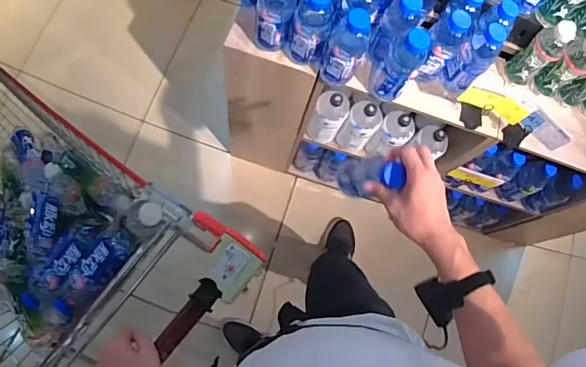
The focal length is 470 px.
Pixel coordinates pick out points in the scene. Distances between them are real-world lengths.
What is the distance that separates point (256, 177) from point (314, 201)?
0.218m

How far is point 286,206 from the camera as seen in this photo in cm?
160.7

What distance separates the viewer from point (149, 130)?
153.9 cm

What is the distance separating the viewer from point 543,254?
1.611 meters

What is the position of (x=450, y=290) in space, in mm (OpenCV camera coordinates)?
(199, 144, 570)

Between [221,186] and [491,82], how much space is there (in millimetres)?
969

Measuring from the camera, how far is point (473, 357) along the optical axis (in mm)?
520

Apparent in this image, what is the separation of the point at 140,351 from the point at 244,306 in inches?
37.51

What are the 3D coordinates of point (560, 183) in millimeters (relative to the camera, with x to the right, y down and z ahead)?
(691, 25, 1081)

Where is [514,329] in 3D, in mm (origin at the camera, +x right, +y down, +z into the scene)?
(257, 185, 498)

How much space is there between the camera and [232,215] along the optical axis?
160.7 cm

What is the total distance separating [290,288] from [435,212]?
95.9 centimetres

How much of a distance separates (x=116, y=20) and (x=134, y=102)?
0.359 meters

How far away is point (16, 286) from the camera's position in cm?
83.3

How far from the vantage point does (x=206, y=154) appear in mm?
1568

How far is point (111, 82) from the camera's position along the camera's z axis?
5.115 feet

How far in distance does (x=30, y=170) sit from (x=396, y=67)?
33.10 inches

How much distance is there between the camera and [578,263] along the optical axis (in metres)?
1.595
